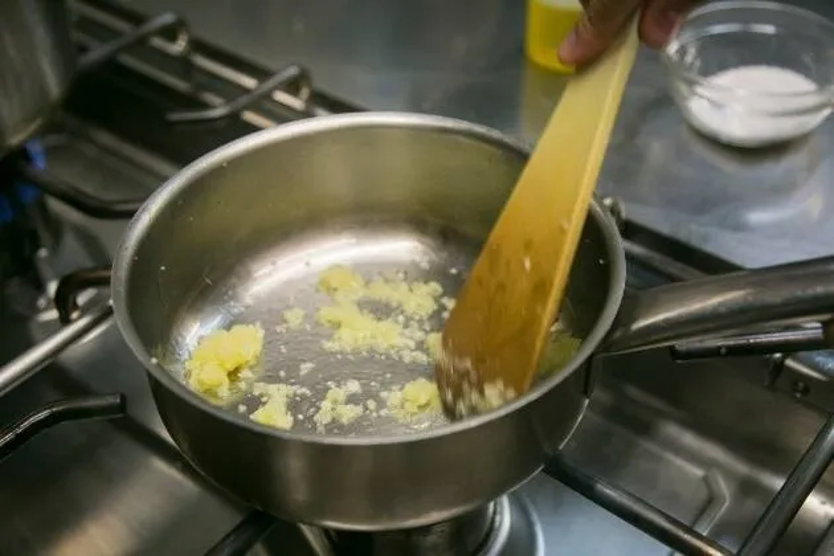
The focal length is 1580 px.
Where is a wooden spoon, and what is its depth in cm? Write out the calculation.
Position in the image: (531, 248)
Edge pixels: (460, 415), (632, 25)
Size in the image = √((632 − 460)² + (415 − 25)²) = 426 px
Actual size ≈ 15.3 cm
Distance = focal length × actual size ÷ size in the image = 1580 × 15.3 ÷ 426 = 56.7 cm
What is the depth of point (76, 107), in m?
0.809
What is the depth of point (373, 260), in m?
0.680
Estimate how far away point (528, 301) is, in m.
0.566
